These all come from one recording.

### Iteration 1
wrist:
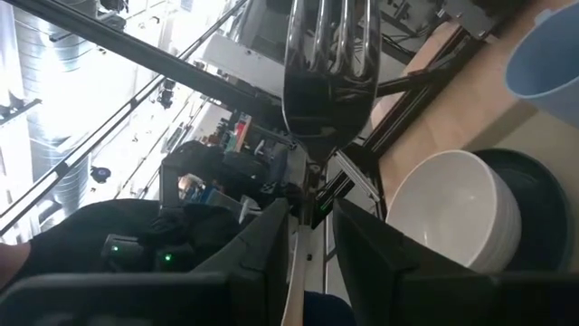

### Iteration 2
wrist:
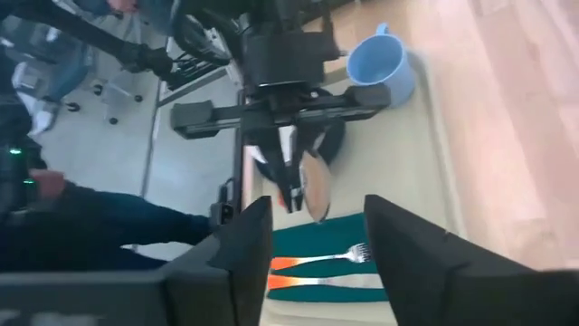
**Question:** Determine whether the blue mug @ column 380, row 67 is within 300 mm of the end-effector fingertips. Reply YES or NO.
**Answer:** NO.

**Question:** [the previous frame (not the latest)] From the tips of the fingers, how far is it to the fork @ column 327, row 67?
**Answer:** 52 mm.

